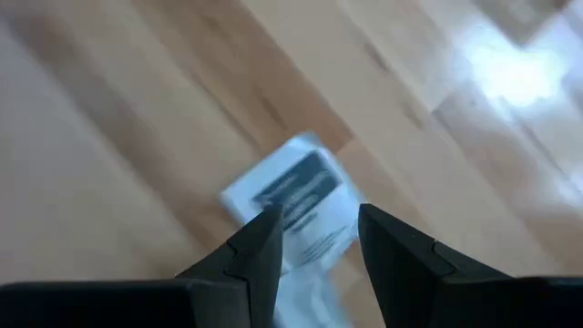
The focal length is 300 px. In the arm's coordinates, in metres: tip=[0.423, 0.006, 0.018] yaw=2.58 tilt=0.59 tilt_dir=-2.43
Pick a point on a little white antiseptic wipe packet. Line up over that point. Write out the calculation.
Little white antiseptic wipe packet: at (298, 180)
Where the gripper would land: (310, 216)
Error right in the image ≈ -0.005 m
Error up in the image ≈ 0.016 m
Image right, in the arm's axes = (cos(yaw), sin(yaw)) = (cos(2.58), sin(2.58)) = (-0.846, 0.533)
Image up, in the arm's axes = (-sin(yaw), cos(yaw)) = (-0.533, -0.846)
Move = error right · image right + error up · image up = -0.005 · (-0.846, 0.533) + 0.016 · (-0.533, -0.846) = (-0.004, -0.016) m
Target = tip + move = (0.423, 0.006) + (-0.004, -0.016) = (0.419, -0.010) m
Length of the move = √((-0.004)² + (-0.016)²) = 0.016 m
Lined up before moving (within 0.02 m)? 0.016 < 0.02, so yes
